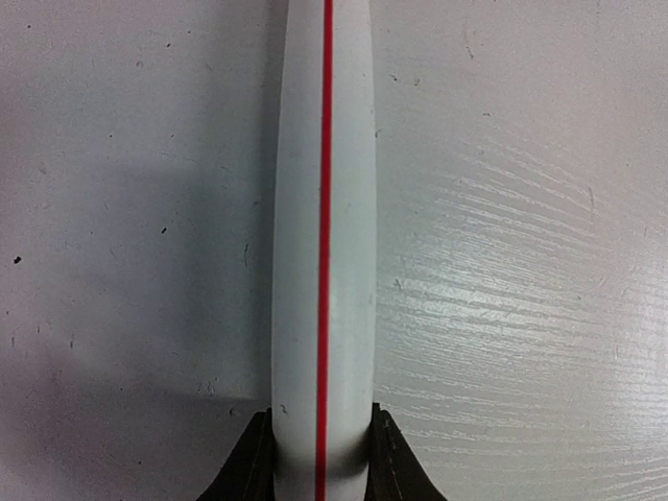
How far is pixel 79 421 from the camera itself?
0.096m

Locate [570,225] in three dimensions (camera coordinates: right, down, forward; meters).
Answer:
(0.083, -0.006, 0.100)

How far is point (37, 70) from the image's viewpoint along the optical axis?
0.110m

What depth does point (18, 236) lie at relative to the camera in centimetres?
10.3

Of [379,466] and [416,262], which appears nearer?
[379,466]

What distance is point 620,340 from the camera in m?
0.096

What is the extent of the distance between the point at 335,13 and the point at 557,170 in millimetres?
90

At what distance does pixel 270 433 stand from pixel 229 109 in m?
0.096

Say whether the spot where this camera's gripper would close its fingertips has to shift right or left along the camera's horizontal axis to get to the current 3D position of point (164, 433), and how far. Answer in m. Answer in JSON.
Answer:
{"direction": "left", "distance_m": 0.052}

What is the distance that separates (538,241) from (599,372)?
0.056m

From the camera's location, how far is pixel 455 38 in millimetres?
107

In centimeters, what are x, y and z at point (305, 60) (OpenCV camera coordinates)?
(-0.6, -5.4, 9.5)

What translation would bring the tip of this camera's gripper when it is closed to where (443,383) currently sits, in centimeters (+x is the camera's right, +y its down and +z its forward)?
(3.5, -1.0, 0.3)

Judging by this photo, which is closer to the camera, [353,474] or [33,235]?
[353,474]

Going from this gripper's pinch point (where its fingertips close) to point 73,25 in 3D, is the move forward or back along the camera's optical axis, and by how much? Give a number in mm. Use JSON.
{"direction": "forward", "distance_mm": 18}

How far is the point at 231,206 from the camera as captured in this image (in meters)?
0.102

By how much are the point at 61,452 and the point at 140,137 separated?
0.124 m

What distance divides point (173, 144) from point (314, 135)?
4.8 cm

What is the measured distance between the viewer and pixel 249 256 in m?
0.101

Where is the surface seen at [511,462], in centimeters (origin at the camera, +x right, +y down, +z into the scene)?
(6.3, 7.4, 9.3)

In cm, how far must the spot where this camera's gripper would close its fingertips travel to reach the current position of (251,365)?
2.8

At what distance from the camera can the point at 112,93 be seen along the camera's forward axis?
0.107 m

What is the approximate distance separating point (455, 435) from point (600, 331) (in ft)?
0.208

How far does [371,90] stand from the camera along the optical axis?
10.1 centimetres
